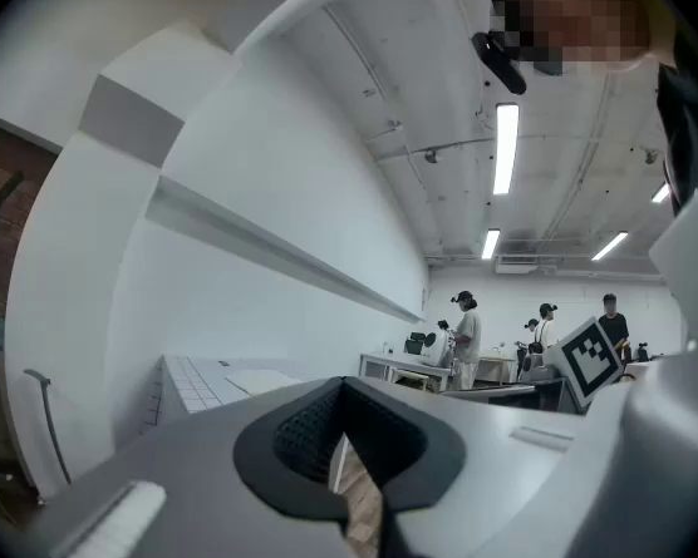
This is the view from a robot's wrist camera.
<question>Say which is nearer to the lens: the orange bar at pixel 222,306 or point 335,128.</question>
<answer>no orange bar visible</answer>
